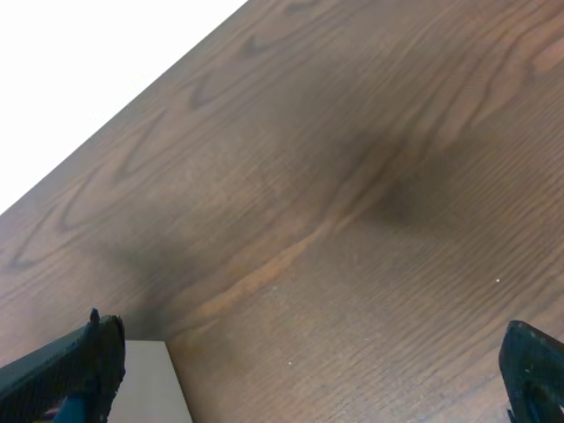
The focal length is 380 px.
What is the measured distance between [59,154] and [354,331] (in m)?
0.484

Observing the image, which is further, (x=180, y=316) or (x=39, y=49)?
(x=39, y=49)

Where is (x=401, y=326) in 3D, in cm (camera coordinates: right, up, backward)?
(9.5, -9.1, -29.6)

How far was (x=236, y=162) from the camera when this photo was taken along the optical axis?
0.426 m

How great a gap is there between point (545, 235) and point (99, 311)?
44.7cm

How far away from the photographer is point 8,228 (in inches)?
22.47

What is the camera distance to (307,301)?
337 mm

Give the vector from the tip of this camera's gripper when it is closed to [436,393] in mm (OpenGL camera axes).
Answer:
(106, -98, -175)

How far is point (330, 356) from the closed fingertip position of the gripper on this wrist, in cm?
23.6

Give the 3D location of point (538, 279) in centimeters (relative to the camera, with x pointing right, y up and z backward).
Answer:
(18.8, -5.0, -26.3)

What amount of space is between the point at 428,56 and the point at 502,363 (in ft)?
1.135

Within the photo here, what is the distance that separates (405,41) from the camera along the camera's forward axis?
0.383 meters

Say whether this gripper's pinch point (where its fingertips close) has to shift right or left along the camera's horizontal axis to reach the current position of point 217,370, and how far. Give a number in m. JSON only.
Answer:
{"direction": "left", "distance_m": 0.065}

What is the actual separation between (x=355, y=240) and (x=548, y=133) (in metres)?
0.181

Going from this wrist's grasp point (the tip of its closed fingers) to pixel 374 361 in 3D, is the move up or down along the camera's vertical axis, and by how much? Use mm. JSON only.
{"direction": "down", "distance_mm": 84}

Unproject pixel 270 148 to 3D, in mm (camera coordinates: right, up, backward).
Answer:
(-11, 68, -412)

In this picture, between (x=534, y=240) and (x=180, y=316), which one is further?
(x=180, y=316)

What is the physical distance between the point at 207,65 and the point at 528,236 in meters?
0.420

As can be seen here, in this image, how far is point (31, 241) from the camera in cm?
53.8

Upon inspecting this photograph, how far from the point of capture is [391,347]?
0.963ft

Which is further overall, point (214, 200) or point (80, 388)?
point (214, 200)

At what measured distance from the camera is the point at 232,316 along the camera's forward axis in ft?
1.199

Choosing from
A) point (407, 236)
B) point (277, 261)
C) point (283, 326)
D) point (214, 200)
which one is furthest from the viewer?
point (214, 200)

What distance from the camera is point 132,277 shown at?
0.437 meters

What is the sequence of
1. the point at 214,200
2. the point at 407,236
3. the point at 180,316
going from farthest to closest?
the point at 214,200
the point at 180,316
the point at 407,236

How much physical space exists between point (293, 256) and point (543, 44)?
296 millimetres

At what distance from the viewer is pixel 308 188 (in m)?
0.375
